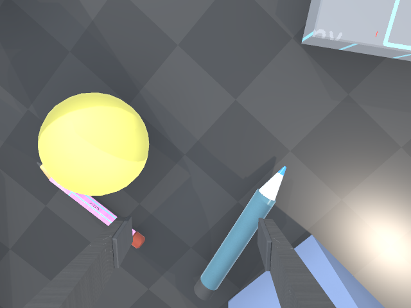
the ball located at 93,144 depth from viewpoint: 5 inches.
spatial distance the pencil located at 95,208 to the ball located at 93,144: 3 inches.
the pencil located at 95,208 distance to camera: 7 inches.
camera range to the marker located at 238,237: 7 inches.
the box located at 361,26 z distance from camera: 5 inches.
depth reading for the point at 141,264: 8 inches.
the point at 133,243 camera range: 7 inches.
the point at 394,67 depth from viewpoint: 6 inches.
